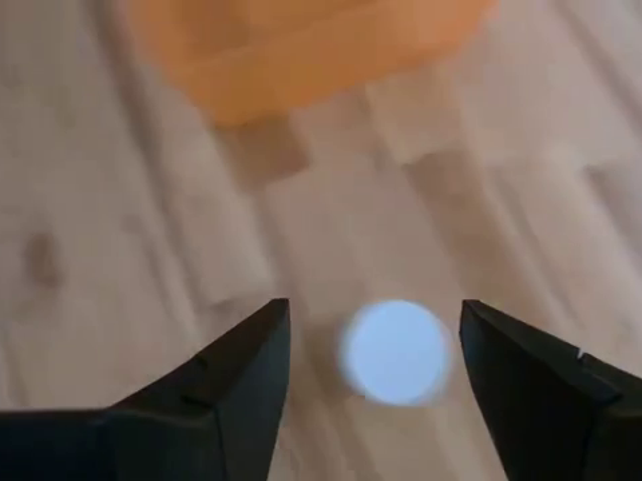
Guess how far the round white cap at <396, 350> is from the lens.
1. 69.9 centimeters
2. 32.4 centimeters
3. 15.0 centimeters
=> 3
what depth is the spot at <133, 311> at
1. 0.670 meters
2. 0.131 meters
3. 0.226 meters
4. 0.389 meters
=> 3
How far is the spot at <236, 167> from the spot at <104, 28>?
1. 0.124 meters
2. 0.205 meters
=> 1
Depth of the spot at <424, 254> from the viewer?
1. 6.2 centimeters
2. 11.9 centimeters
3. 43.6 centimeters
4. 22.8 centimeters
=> 4
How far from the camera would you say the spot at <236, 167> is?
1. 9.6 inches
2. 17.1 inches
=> 1
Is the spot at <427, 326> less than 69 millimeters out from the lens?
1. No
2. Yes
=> 1
